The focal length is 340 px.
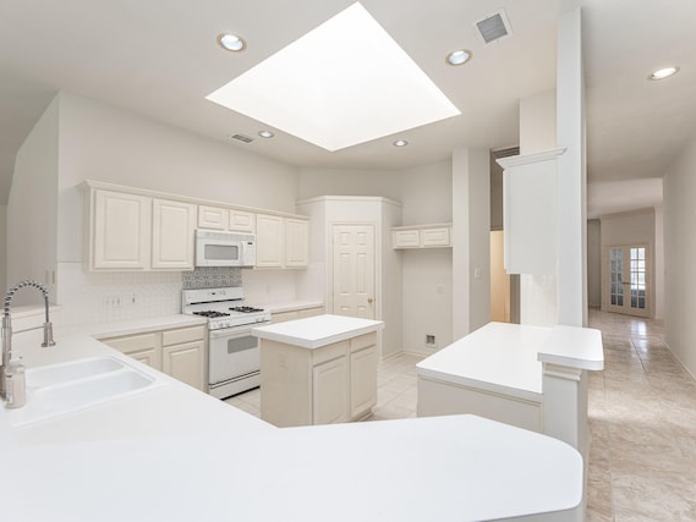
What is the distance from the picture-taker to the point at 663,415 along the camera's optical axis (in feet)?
10.3

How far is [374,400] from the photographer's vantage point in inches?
123

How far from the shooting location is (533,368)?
1.78 meters

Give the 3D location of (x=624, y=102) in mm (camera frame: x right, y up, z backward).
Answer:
(2617, 1505, -3180)

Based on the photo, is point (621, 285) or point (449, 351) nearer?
point (449, 351)

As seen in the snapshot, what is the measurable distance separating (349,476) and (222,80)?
3.23 m

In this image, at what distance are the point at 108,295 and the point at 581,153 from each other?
400 centimetres

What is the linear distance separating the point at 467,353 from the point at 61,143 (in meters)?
3.82

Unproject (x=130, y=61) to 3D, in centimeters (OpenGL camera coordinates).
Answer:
(-172, 157, -264)

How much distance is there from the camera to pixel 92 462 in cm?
60

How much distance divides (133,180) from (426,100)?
127 inches

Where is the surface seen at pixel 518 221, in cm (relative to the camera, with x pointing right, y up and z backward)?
(105, 24, -207)

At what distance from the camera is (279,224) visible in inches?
181

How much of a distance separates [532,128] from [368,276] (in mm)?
2737

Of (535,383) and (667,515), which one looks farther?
(667,515)

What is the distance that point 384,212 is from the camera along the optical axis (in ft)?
16.6

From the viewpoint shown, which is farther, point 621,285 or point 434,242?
point 621,285

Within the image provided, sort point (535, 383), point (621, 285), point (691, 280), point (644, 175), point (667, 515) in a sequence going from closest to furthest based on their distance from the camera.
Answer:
point (535, 383) → point (667, 515) → point (691, 280) → point (644, 175) → point (621, 285)

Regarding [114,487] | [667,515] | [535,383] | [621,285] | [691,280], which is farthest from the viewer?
[621,285]

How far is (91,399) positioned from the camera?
1.62 meters

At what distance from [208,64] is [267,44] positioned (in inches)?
22.5

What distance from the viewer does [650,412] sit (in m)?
3.17

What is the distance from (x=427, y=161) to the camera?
5.16 meters
